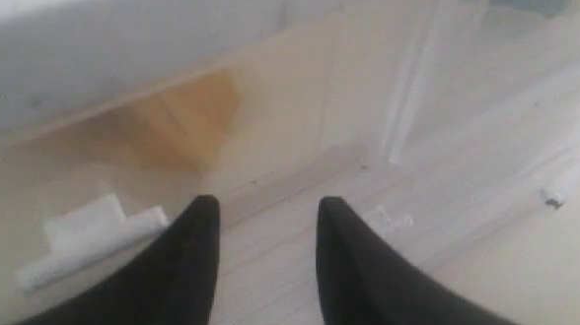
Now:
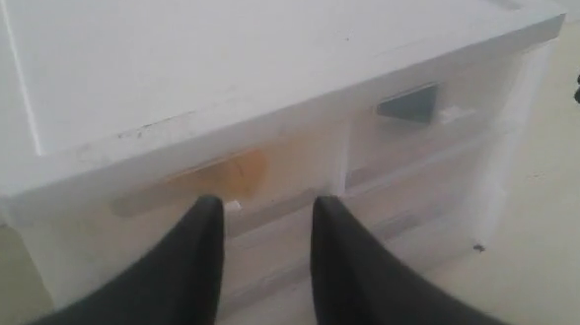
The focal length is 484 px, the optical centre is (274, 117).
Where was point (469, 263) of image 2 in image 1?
[540, 227]
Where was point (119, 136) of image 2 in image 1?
out of view
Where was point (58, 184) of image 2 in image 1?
out of view
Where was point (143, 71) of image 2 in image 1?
out of view
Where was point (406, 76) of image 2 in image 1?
out of view
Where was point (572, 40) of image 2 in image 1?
out of view
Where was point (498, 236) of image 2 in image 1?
out of view
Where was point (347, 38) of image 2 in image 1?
out of view
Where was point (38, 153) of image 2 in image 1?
out of view
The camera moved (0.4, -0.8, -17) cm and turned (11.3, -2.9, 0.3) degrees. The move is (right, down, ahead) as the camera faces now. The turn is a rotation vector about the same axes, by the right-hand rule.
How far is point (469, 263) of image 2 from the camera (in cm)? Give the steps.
Same point in image 1: (540, 227)
Lens distortion: small
With the camera's turn undone = (540, 227) rotated by (-11.3, 2.9, -0.3) degrees = (594, 337)
Shift in x = 594 - 469 = 125 px
Pixels from centre = 594 - 274 = 320 px
Depth = (focal length * move right - pixels from centre * move ahead) / shift = (484 * 0.4 - 320 * (-17)) / 125 = (193.6 - (-5440)) / 125 = 5633.6 / 125 = 45.1 cm
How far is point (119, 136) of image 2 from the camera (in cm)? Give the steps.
Same point in image 1: out of view, so can't triangulate
Depth: about 23.0 cm
